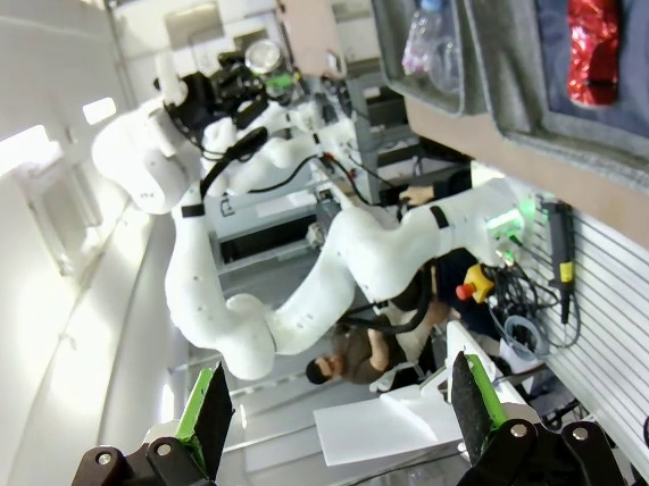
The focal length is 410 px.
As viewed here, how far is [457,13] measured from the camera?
476 mm

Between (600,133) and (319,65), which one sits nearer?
(600,133)

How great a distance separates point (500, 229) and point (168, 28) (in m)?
5.51

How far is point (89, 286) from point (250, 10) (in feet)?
13.79

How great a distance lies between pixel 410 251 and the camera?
807 millimetres

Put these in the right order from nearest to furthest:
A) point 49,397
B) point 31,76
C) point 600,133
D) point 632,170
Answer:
point 632,170 → point 600,133 → point 49,397 → point 31,76

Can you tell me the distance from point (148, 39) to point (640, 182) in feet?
19.41

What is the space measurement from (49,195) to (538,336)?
2.74m

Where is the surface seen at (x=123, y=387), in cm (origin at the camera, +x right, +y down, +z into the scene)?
(-141.0, 100.4, 254.7)

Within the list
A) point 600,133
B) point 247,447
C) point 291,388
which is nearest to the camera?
point 600,133

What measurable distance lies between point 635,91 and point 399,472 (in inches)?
121.25

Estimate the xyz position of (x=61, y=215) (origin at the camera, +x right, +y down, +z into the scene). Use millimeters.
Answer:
(-1755, -206, 2393)

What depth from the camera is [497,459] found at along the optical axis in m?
0.08

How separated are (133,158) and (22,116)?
2.37m

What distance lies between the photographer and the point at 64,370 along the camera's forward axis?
1.92m

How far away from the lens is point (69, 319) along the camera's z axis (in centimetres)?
217.2

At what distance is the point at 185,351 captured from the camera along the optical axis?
402.7 centimetres

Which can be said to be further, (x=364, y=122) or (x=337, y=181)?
(x=337, y=181)

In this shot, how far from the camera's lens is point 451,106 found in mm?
612

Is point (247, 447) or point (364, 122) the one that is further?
point (247, 447)

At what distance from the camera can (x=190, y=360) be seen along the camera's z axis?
3.89 m

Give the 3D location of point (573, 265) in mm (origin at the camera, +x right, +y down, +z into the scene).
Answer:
(485, 38, 708)

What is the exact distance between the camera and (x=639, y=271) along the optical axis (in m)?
0.54
